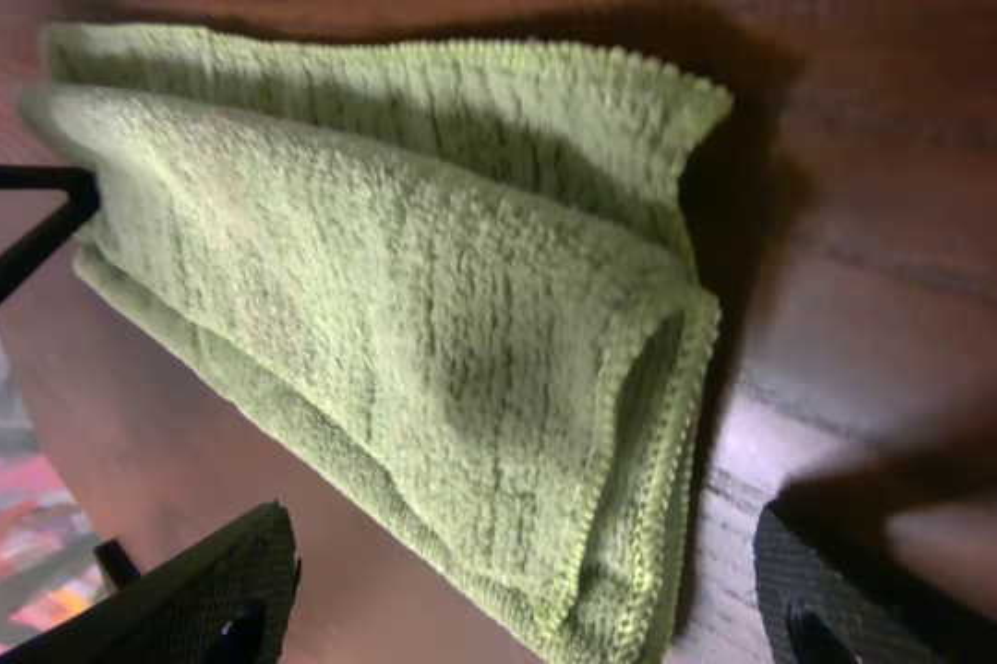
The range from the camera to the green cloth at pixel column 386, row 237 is 0.107 m.
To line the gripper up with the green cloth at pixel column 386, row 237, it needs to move 0.024 m left.
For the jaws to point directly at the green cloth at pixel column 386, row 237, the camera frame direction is up.
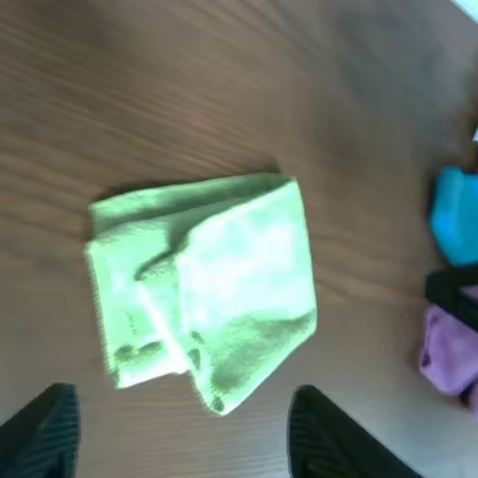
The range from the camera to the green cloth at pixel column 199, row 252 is 0.270 m.
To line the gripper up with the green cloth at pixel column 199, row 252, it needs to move 0.012 m right.
